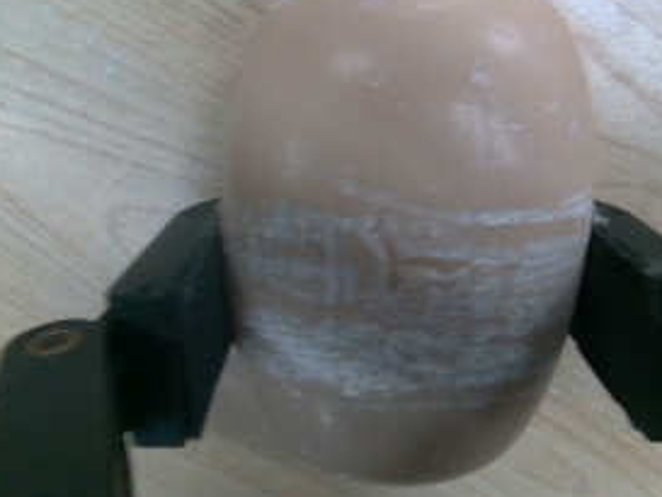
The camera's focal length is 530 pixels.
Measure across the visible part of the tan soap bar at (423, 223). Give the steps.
Actual size: about 5.3 cm
Endpoints: (221, 223), (590, 223)
Size in the image = 590 - 221 = 369 px
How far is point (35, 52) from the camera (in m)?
0.089
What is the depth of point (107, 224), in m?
0.101
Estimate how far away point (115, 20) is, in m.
0.087
